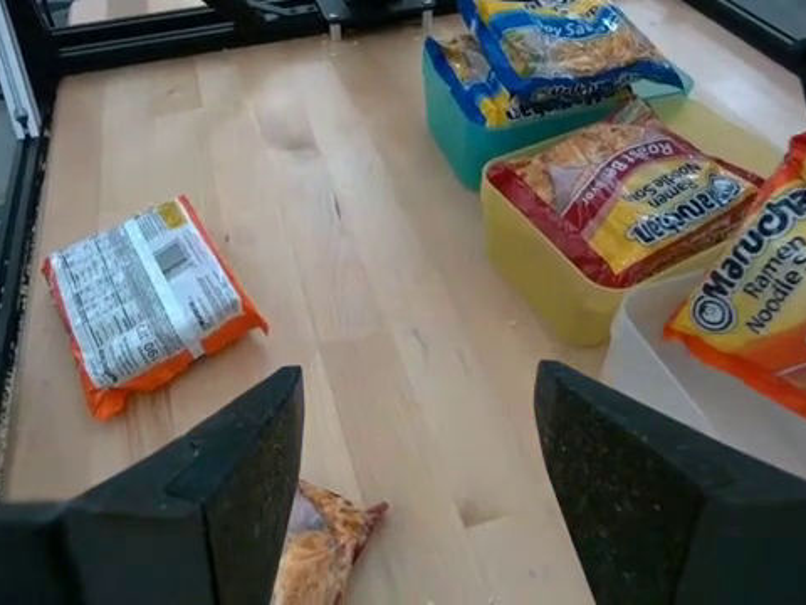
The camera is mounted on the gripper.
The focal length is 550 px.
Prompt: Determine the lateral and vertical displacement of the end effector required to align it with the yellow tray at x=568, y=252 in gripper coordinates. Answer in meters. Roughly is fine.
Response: 0.10 meters right, 0.03 meters down

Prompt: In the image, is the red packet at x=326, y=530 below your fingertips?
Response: yes

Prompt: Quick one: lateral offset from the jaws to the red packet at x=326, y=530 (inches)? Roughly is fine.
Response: 1 inch left

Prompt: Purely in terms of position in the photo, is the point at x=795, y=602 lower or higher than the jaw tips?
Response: lower

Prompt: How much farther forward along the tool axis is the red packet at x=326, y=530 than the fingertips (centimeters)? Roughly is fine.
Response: about 10 centimeters

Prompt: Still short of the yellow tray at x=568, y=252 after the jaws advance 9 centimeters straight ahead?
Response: yes

